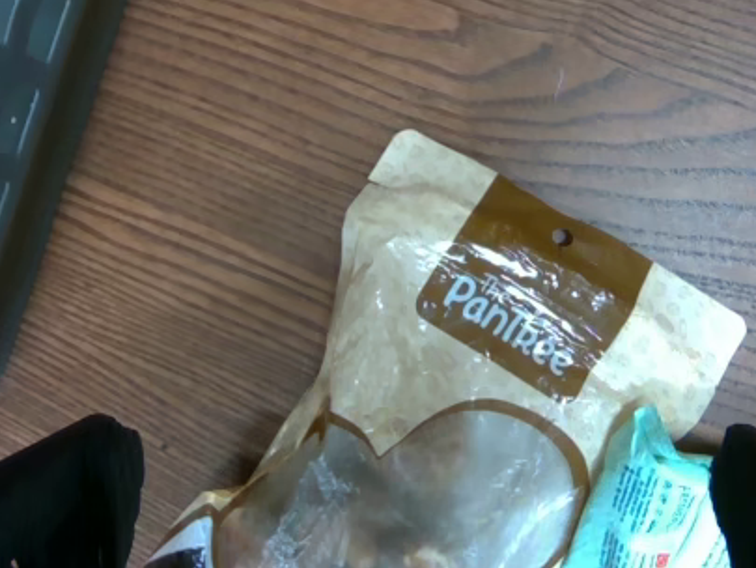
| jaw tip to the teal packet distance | 15.0 cm |
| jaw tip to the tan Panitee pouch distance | 13.3 cm |
